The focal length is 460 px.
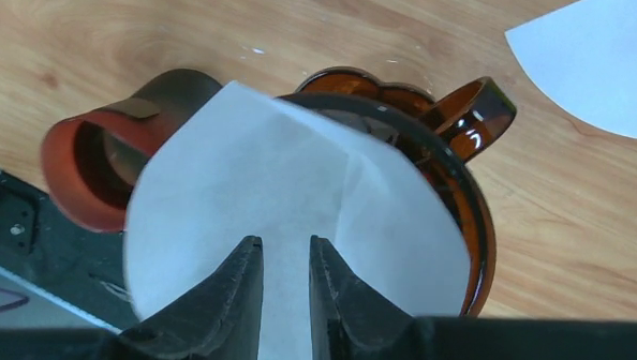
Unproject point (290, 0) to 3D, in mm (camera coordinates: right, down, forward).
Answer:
(-21, -127, 327)

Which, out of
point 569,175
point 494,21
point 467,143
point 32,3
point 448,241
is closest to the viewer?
point 448,241

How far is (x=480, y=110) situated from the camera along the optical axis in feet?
0.439

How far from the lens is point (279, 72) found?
0.348 meters

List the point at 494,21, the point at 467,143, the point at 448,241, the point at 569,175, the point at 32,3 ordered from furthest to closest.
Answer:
the point at 32,3
the point at 569,175
the point at 494,21
the point at 467,143
the point at 448,241

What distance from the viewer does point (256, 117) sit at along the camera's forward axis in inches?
4.40

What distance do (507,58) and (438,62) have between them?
44 mm

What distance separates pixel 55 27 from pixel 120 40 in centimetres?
6.3

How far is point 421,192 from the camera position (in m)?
0.106

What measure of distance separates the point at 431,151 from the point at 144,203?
3.14 inches

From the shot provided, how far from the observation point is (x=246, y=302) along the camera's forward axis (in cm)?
9.6

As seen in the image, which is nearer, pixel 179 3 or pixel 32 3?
pixel 179 3

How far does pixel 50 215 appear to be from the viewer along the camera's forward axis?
1.448 ft

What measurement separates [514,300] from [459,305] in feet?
0.975

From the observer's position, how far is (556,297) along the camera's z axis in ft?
1.201

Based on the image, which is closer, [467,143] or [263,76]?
[467,143]

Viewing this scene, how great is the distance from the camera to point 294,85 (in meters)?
0.349

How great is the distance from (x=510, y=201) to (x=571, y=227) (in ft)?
0.150

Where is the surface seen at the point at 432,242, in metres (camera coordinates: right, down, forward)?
(0.026, 0.015, 0.108)

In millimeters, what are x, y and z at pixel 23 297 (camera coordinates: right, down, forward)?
(-337, 134, 496)

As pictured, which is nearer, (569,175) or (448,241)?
(448,241)

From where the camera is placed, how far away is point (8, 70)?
39.8cm

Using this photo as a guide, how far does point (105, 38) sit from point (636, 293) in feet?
1.492
